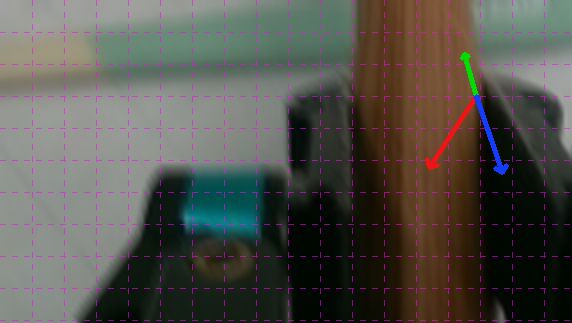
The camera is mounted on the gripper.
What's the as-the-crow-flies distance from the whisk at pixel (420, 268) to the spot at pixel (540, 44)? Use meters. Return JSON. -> {"value_m": 0.070}
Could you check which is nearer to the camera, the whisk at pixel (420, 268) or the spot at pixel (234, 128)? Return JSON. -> {"value": "whisk at pixel (420, 268)"}
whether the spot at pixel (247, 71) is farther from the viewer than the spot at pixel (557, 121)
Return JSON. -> {"value": true}
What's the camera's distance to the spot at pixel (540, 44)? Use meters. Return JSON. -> {"value_m": 0.131}
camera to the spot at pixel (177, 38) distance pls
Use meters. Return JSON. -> {"value_m": 0.136}
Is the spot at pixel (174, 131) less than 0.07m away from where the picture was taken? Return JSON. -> {"value": false}
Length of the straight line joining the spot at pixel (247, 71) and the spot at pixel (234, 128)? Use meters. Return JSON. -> {"value_m": 0.012}
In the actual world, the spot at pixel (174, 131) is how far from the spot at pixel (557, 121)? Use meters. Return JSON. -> {"value_m": 0.073}
